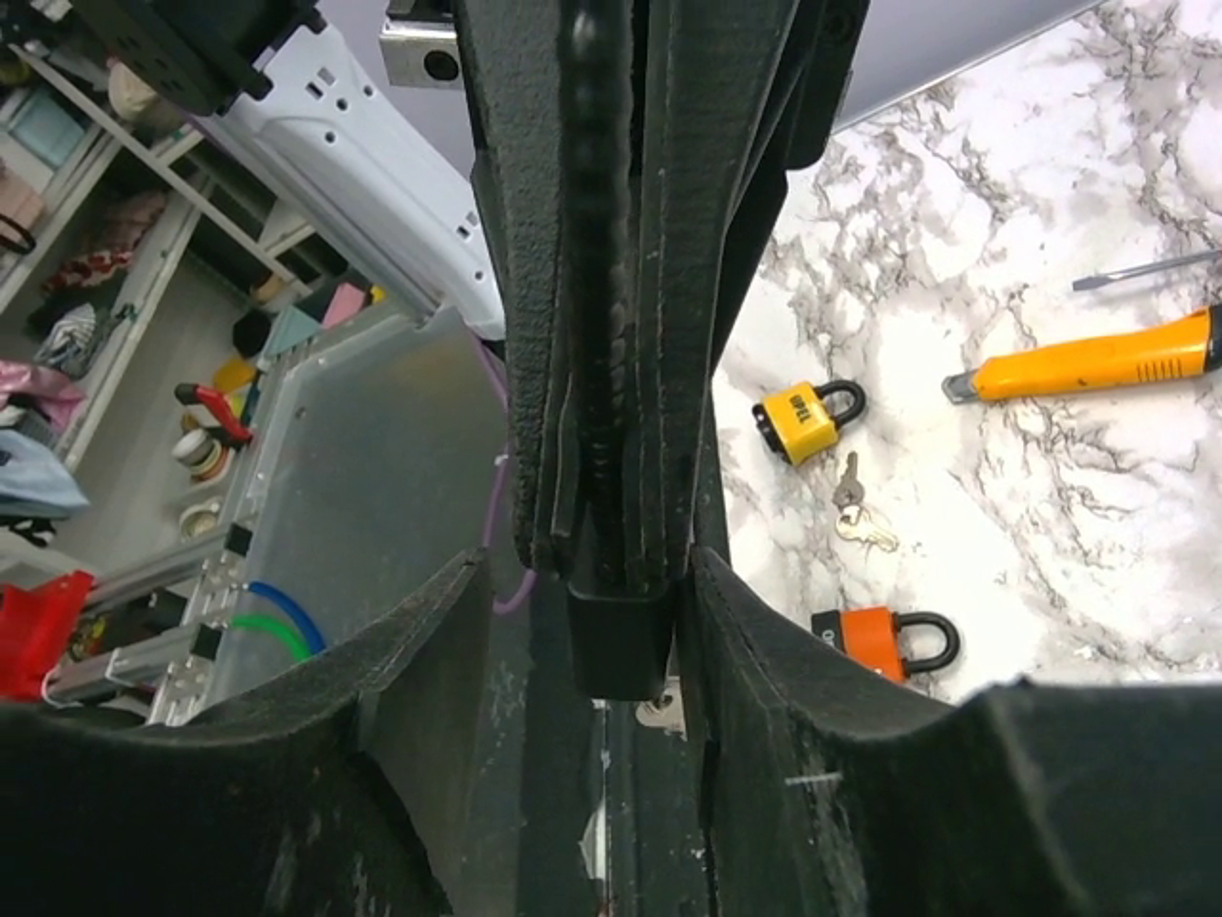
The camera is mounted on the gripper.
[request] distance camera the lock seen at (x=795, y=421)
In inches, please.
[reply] 19.0 inches
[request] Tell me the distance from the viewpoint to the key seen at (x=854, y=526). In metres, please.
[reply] 0.453 metres
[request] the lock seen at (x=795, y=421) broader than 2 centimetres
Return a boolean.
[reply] true
